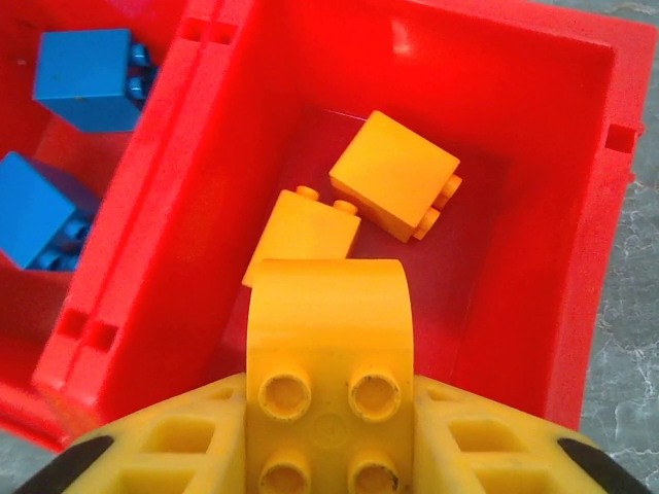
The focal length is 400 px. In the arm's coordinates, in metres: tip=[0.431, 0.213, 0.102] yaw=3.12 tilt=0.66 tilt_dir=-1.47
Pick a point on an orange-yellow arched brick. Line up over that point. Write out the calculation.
Orange-yellow arched brick: at (330, 319)
Where the gripper would land: (335, 395)
Offset right in the image ~ 0.001 m
Offset up in the image ~ 0.017 m
Image right, in the arm's axes = (cos(yaw), sin(yaw)) = (cos(3.12), sin(3.12)) = (-1.000, 0.022)
Image up, in the arm's axes = (-sin(yaw), cos(yaw)) = (-0.022, -1.000)
Move = offset right * image right + offset up * image up = 0.001 * (-1.000, 0.022) + 0.017 * (-0.022, -1.000) = (-0.001, -0.017) m
Goal = tip + move = (0.431, 0.213) + (-0.001, -0.017) = (0.430, 0.196) m
Length of the move = sqrt((-0.001)**2 + (-0.017)**2) = 0.017 m
Already lined up (within 0.02 m)? 0.017 < 0.02, so yes
